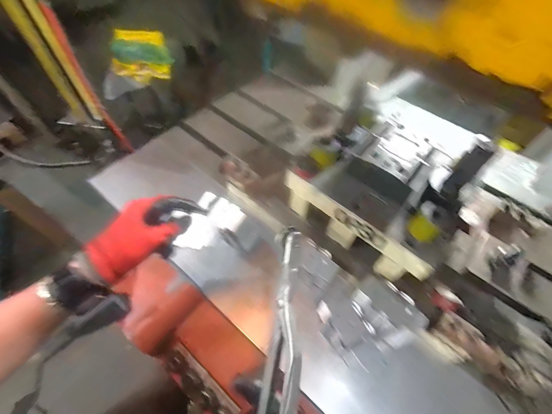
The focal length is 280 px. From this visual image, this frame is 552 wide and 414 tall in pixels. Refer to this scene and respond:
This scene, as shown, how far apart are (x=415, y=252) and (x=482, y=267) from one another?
15.8cm

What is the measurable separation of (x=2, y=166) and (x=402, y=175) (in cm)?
210.3

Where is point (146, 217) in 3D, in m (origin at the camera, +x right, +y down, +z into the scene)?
(-0.166, 0.014, 0.360)

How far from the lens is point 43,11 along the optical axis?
20.65 inches

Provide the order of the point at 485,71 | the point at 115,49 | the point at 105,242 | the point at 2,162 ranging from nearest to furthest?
the point at 485,71 → the point at 105,242 → the point at 115,49 → the point at 2,162

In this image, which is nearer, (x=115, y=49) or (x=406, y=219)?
(x=406, y=219)

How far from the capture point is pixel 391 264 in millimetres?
483

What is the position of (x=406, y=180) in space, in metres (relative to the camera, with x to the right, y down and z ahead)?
(0.212, -0.043, 0.456)

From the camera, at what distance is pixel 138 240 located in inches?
13.89

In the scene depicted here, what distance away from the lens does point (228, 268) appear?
616 millimetres

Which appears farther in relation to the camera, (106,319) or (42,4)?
(42,4)

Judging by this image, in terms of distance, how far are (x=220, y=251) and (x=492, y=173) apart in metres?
0.743

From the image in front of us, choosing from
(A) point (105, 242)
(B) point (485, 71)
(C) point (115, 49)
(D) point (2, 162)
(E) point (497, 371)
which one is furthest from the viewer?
(D) point (2, 162)

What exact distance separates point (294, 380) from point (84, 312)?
0.264 metres

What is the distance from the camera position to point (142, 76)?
159.1 cm

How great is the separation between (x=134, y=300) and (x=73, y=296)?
0.164 metres

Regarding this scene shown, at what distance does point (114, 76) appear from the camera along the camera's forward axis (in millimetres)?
1569

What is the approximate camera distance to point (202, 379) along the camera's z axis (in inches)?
18.42

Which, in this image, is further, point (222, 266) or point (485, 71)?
point (222, 266)

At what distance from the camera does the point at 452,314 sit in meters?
0.455

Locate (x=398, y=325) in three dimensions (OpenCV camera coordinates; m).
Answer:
(0.186, 0.180, 0.424)

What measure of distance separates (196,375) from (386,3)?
0.542m

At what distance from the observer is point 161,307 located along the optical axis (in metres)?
0.487
